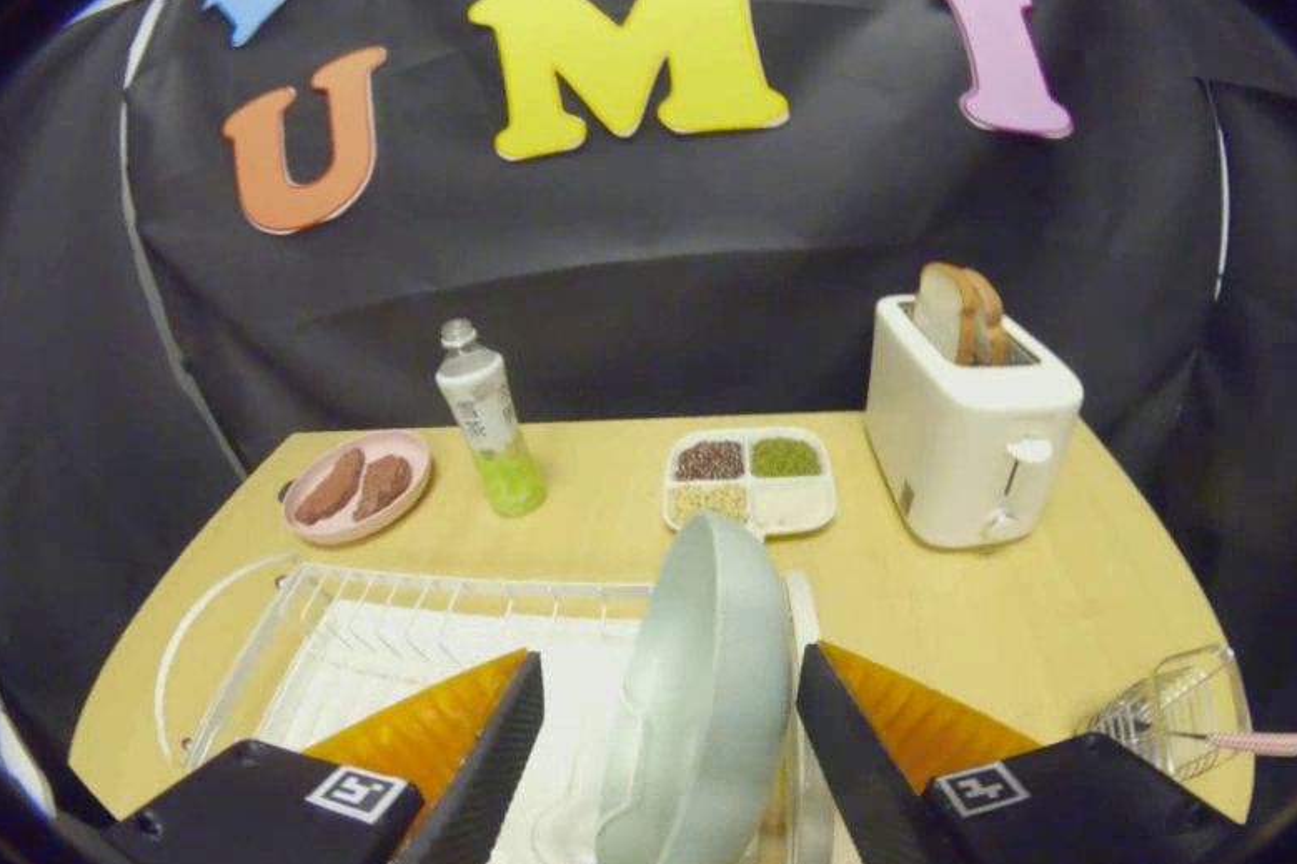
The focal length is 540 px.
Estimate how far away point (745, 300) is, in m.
0.63
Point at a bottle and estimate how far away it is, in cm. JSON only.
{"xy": [490, 420], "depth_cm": 46.7}
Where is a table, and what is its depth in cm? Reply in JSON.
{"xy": [1011, 620], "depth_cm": 36.1}
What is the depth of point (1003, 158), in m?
0.47
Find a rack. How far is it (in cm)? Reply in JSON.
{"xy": [377, 635], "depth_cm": 37.9}
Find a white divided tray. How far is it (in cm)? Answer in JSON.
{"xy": [750, 478], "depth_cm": 54.5}
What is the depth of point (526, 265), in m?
0.61
